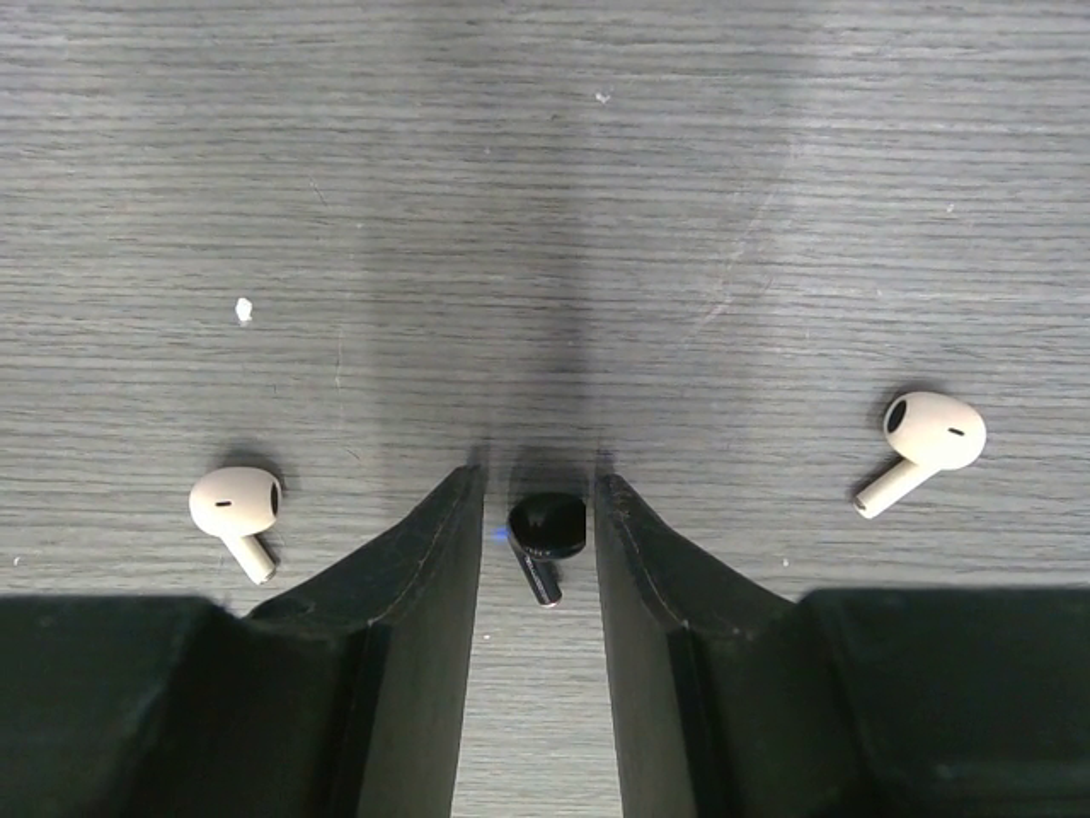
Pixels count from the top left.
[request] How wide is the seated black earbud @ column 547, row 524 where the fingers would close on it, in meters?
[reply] 0.015
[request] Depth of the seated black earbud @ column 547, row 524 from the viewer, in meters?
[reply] 0.148
